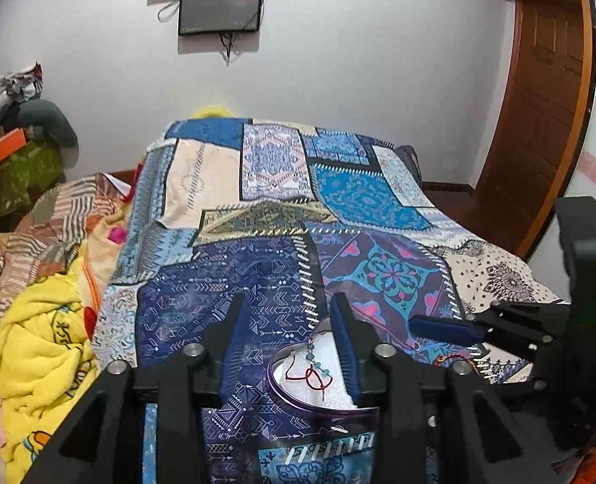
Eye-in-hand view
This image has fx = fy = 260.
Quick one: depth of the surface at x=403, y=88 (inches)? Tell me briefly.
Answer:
The camera is separated from the surface at x=403, y=88 by 52.1 in.
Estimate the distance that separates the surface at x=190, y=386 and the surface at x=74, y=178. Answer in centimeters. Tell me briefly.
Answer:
The distance of the surface at x=190, y=386 from the surface at x=74, y=178 is about 183.0 cm.
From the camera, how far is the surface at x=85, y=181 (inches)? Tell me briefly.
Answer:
From where the picture was taken, the surface at x=85, y=181 is about 27.5 in away.
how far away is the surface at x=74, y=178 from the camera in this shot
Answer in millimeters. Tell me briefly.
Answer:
The surface at x=74, y=178 appears at a camera distance of 1173 mm.
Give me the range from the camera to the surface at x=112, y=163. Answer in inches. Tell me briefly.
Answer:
In camera coordinates, the surface at x=112, y=163 has a depth of 47.9 in.
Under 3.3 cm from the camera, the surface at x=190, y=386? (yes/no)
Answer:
no
